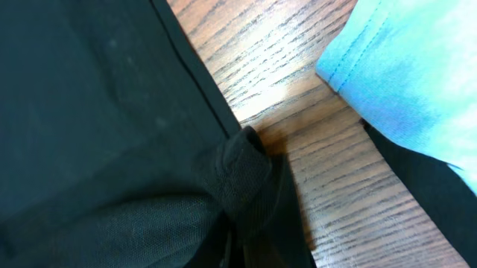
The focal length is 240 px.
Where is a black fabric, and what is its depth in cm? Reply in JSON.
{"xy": [444, 196], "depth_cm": 11.5}
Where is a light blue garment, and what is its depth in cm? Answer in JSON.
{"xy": [396, 63], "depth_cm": 10.6}
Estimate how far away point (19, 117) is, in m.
0.18
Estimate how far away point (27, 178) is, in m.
0.19
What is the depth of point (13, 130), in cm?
18.3
